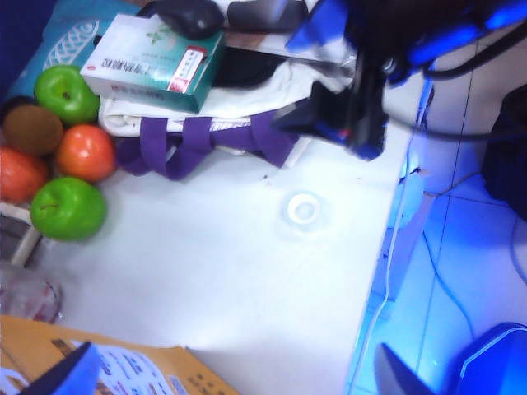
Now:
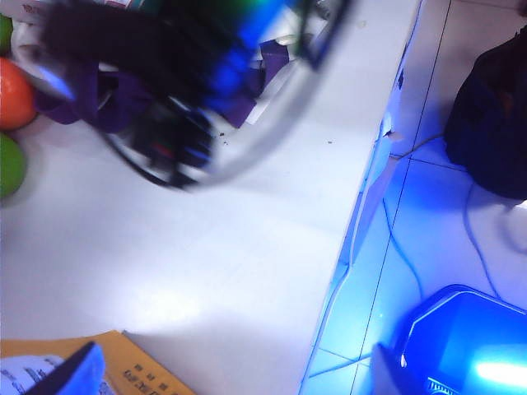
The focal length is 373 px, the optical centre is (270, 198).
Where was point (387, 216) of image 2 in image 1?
[430, 255]
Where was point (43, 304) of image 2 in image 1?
[119, 326]
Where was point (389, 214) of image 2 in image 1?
[433, 252]
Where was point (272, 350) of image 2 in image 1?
[315, 364]
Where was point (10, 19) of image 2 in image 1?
[98, 96]
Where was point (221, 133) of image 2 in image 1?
[265, 176]
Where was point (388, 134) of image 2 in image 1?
[416, 171]
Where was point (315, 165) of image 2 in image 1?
[347, 199]
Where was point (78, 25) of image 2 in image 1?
moved
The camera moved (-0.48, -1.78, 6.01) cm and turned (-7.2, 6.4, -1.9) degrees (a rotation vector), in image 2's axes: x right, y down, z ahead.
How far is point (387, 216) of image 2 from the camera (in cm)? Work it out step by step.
Match in image 1: (430, 255)
Lens distortion: small
Without the rotation = (430, 255) rotated by (7.2, -6.4, 1.9) degrees = (380, 211)
Parallax in x = 380 − 387 = -7 px, too small to triangulate
Estimated depth ≈ 109.4 cm
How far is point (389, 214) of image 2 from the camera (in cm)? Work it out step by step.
Match in image 1: (433, 252)
Lens distortion: small
Without the rotation = (433, 252) rotated by (7.2, -6.4, 1.9) degrees = (383, 208)
Parallax in x = 383 − 389 = -6 px, too small to triangulate
Estimated depth ≈ 109.5 cm
